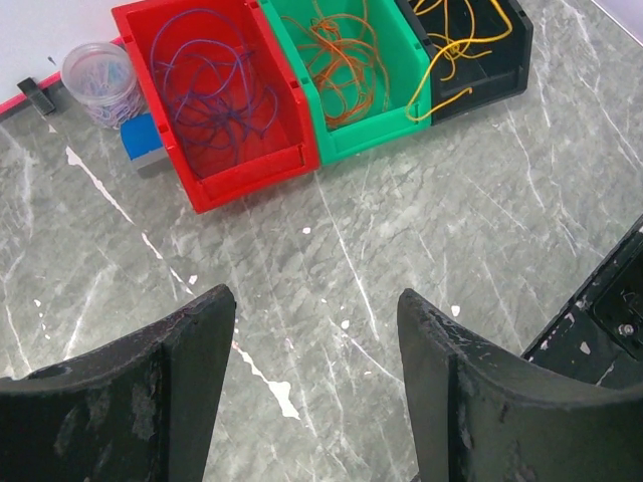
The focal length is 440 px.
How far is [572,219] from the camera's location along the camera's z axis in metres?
0.448

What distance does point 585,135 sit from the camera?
1.579 ft

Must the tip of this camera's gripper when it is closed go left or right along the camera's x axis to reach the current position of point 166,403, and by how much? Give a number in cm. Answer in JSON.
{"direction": "left", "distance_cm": 2.9}

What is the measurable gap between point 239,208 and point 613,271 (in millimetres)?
382

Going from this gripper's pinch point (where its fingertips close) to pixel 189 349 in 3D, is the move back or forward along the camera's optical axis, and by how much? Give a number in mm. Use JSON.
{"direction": "back", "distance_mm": 47}

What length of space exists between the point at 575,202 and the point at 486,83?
0.159 m

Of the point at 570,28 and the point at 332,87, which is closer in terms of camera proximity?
the point at 332,87

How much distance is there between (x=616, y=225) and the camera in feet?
1.483

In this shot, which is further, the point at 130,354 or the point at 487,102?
the point at 487,102

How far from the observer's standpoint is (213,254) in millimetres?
397

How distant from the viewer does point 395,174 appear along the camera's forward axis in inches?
17.34

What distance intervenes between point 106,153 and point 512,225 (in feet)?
1.330

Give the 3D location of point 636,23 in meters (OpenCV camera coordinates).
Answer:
(0.412, -0.285, 0.552)

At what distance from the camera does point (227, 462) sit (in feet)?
1.153

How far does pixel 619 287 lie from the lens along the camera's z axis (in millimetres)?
422

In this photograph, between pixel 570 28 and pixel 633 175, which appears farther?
pixel 570 28

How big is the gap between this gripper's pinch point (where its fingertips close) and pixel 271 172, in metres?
0.254

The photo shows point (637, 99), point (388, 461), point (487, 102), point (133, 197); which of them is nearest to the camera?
point (388, 461)

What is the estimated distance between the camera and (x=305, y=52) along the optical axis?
1.509 feet

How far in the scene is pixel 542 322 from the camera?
413mm

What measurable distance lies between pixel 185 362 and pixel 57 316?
332mm

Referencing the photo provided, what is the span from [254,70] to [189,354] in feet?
1.305

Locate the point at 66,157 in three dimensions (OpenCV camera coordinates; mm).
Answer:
(-237, -78, 408)

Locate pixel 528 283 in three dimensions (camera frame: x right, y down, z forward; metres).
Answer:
(0.206, 0.042, 0.422)

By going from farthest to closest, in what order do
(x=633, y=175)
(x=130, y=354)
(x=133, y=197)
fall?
(x=633, y=175) → (x=133, y=197) → (x=130, y=354)

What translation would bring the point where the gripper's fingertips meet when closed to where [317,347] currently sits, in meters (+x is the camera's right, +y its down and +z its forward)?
(-0.001, 0.076, 0.235)
